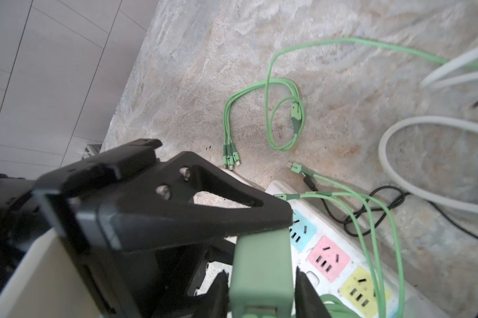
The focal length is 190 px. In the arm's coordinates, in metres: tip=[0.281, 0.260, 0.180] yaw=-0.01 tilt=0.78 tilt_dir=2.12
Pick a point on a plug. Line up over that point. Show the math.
Plug: pixel (260, 265)
Where the gripper would land: (258, 284)
Gap right in the image ≈ 0.010 m
Gap up in the image ≈ 0.013 m
Image right, in the arm's axes = (cos(yaw), sin(yaw)) = (cos(-0.01), sin(-0.01)) = (1.000, -0.010)
Image up, in the arm's axes = (-sin(yaw), cos(yaw)) = (0.010, 1.000)
Move = gap right × image right + gap up × image up = 0.010 × (1.000, -0.010) + 0.013 × (0.010, 1.000) = (0.010, 0.013) m
Target = tip + move = (0.281, 0.260) + (0.010, 0.013) = (0.291, 0.273) m
Length of the move = √(0.010² + 0.013²) = 0.016 m
Lined up to begin with (within 0.02 m)? 0.016 < 0.02, so yes
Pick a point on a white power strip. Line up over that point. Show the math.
White power strip: pixel (337, 236)
Where the gripper would land: (258, 284)
Gap right in the image ≈ 0.023 m
Gap up in the image ≈ 0.007 m
Image right, in the arm's axes = (cos(yaw), sin(yaw)) = (cos(-0.01), sin(-0.01)) = (1.000, -0.010)
Image up, in the arm's axes = (-sin(yaw), cos(yaw)) = (0.010, 1.000)
Move = gap right × image right + gap up × image up = 0.023 × (1.000, -0.010) + 0.007 × (0.010, 1.000) = (0.023, 0.007) m
Target = tip + move = (0.281, 0.260) + (0.023, 0.007) = (0.304, 0.267) m
Length of the move = √(0.023² + 0.007²) = 0.024 m
Lined up to begin with (within 0.02 m)? 0.024 ≥ 0.02, so no
